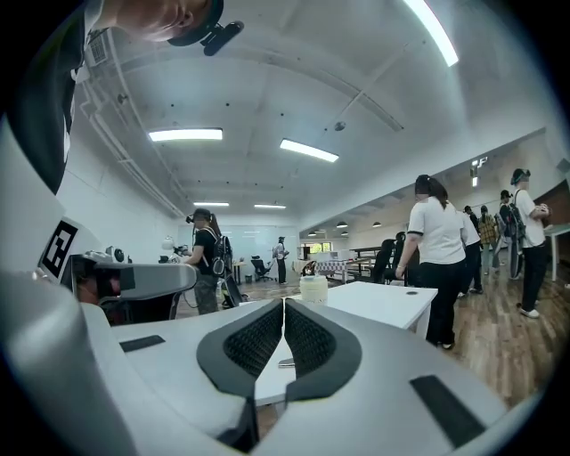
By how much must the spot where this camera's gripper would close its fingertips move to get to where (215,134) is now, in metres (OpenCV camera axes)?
(-1.034, -1.502, 1.543)

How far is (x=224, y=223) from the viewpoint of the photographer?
5.289m

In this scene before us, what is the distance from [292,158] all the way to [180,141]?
2.937 m

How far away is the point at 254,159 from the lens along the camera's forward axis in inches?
138.42

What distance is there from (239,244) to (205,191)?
8.224 feet

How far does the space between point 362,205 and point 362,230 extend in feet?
9.946

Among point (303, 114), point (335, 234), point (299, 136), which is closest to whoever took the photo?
point (303, 114)

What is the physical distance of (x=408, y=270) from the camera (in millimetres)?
1996

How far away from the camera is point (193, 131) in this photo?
148.3 cm

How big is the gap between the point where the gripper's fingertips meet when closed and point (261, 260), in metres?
5.209

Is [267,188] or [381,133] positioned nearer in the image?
[381,133]

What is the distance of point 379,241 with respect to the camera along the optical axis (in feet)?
17.059

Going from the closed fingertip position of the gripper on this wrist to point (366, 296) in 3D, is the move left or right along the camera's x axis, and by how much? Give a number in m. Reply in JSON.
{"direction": "right", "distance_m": 0.453}

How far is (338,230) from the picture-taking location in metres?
6.642

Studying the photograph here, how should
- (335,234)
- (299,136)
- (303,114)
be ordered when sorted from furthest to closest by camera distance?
(335,234) → (299,136) → (303,114)

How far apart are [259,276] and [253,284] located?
2.074 ft

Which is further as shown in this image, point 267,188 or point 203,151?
point 267,188

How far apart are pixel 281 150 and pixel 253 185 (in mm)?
2078

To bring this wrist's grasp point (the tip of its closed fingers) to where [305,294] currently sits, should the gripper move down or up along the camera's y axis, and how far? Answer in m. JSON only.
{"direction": "down", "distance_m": 0.140}

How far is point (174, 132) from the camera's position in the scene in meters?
1.377

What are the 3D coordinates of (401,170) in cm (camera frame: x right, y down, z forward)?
(248.7, -129.1, 220.7)

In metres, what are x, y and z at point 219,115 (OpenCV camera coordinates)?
(-1.266, -2.238, 1.978)

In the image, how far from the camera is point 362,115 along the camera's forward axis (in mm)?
2011

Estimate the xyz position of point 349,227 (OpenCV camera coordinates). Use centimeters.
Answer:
(314.0, -15.6, 617.2)

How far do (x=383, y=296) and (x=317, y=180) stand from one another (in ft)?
15.887

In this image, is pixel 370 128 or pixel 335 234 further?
pixel 335 234

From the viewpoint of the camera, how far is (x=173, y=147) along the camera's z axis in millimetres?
2436
